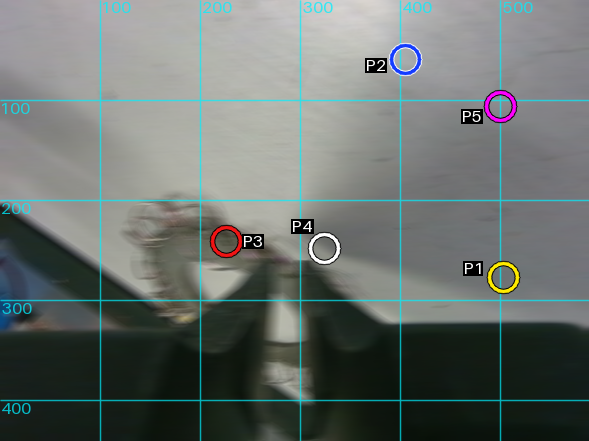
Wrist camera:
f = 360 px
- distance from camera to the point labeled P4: 16 cm.
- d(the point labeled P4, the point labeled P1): 7 cm.
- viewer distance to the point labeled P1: 12 cm.
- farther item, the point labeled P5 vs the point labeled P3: The point labeled P3.
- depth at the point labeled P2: 9 cm.
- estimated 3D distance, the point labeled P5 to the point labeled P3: 13 cm.
